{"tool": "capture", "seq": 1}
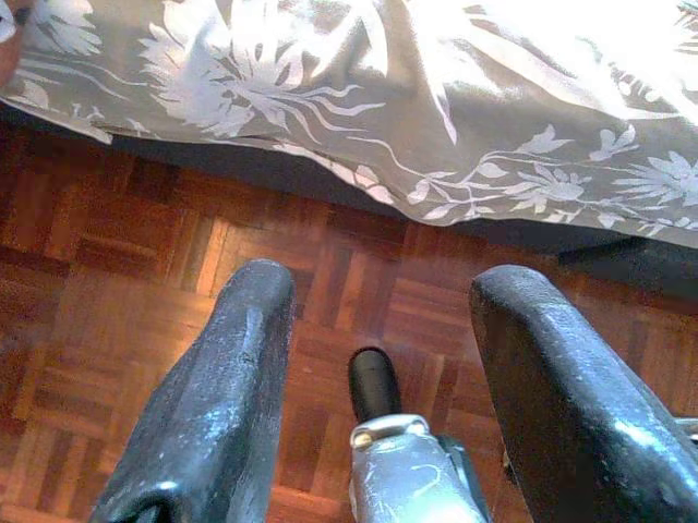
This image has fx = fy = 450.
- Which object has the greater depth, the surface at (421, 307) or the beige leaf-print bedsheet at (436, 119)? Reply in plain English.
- It would be the surface at (421, 307).
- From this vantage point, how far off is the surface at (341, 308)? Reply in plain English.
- About 71.7 cm from the camera.
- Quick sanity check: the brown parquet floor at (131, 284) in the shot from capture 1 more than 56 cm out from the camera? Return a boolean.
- True
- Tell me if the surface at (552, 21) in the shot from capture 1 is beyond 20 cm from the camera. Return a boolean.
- True
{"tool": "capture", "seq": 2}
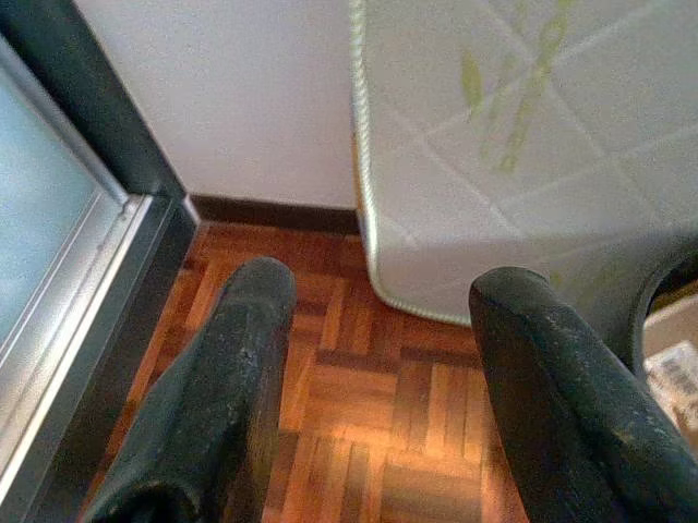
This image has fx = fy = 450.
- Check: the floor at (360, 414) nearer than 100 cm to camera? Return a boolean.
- True
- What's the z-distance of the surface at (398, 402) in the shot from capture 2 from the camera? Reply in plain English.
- Roughly 66.6 cm from the viewpoint.
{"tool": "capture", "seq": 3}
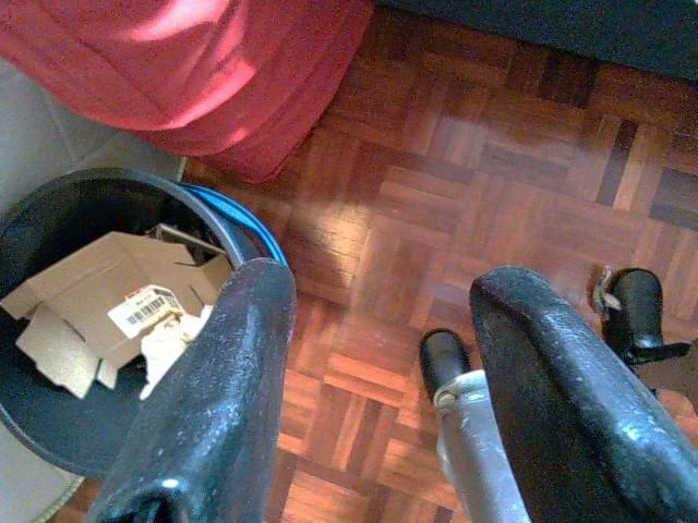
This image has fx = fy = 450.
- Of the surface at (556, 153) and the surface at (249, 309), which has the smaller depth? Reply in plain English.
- The surface at (249, 309) is in front.
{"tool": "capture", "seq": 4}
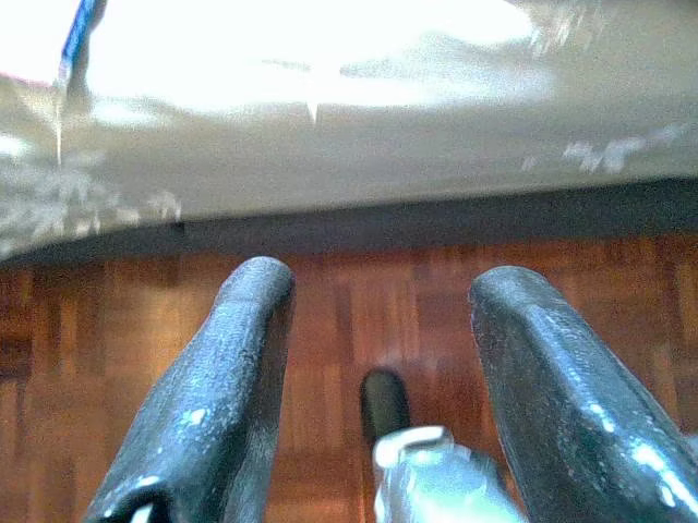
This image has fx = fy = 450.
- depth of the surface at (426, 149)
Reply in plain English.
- I'd estimate 34.2 cm.
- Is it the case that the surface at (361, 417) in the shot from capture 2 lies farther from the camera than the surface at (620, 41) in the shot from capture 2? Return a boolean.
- True
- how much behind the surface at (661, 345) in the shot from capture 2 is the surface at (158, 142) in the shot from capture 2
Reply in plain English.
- The surface at (158, 142) in the shot from capture 2 sits 21.5 cm further back.
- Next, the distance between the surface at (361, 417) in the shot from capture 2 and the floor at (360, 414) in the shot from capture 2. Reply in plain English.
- Best guess: 0.5 cm.
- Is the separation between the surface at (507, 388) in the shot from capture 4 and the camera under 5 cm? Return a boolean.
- False
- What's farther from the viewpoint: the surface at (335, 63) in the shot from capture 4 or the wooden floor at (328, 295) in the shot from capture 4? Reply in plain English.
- The wooden floor at (328, 295) in the shot from capture 4 is the farther one.
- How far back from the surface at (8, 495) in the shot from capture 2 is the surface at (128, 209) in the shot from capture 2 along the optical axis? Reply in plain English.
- It's 21.8 cm deeper.
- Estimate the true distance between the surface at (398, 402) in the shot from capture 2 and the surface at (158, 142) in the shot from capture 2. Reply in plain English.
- I get 54.8 cm.
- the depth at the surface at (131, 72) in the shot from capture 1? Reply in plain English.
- That's 35.5 cm.
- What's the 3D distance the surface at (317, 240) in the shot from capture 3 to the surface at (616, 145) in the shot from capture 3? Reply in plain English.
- ~46.8 cm
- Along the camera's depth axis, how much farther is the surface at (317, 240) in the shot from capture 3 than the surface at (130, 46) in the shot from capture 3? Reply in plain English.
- The surface at (317, 240) in the shot from capture 3 is 38.7 cm farther back.
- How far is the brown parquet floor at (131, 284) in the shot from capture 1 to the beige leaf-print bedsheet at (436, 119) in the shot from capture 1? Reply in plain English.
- 59.4 cm
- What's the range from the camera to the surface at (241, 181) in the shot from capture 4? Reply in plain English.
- Estimated at 36.9 cm.
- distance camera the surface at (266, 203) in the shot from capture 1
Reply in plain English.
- Close to 72.5 cm.
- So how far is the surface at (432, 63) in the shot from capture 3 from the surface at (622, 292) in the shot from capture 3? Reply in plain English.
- 43.9 cm
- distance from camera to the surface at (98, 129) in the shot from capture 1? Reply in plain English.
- Its depth is about 47.2 cm.
